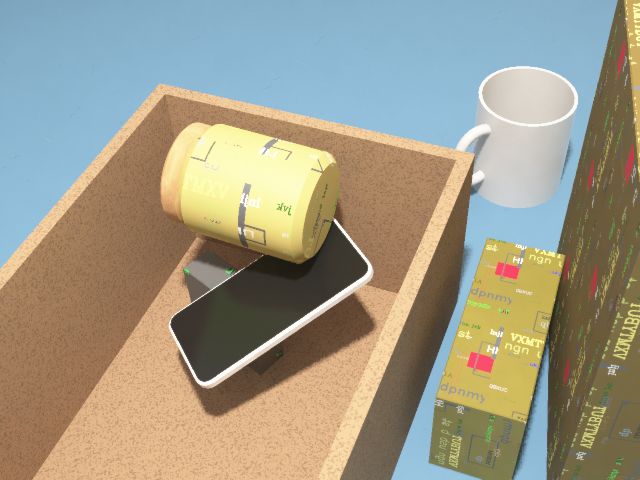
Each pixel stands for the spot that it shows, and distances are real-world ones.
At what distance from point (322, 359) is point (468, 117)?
34.7 cm

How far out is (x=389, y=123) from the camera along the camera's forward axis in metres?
0.897

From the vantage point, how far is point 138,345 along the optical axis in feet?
2.321

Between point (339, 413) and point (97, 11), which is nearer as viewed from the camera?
point (339, 413)

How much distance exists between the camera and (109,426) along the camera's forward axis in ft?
2.150

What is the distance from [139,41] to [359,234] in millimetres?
475

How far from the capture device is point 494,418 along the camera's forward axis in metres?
0.553

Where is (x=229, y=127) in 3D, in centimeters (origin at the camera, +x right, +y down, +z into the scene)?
(-6.6, -8.2, 60.9)

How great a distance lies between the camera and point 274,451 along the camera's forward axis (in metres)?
0.635

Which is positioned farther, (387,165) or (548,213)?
(548,213)

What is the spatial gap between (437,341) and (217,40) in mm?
522

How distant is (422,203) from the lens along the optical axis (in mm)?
644

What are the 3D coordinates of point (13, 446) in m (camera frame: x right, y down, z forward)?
(-0.216, 0.146, 0.593)

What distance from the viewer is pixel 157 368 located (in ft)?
2.266

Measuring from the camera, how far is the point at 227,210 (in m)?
0.580

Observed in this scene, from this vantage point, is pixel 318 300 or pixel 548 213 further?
pixel 548 213

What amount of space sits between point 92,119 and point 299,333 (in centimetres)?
38.0
